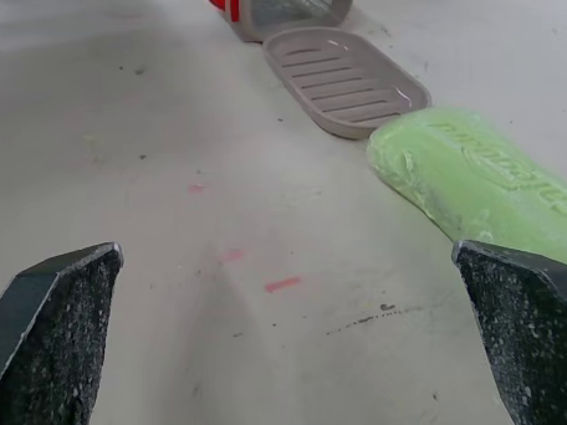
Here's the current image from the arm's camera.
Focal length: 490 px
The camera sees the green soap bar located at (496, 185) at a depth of 6.2 inches.
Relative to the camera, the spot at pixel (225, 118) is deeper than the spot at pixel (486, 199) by 2.6 inches.
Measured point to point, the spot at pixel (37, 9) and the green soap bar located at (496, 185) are 12.3 inches apart.
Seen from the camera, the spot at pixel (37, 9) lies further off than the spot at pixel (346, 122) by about 4.2 inches.
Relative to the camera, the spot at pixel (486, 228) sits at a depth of 6.1 inches.
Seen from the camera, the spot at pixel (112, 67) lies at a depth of 10.1 inches.
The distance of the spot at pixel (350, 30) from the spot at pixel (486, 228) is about 8.2 inches.
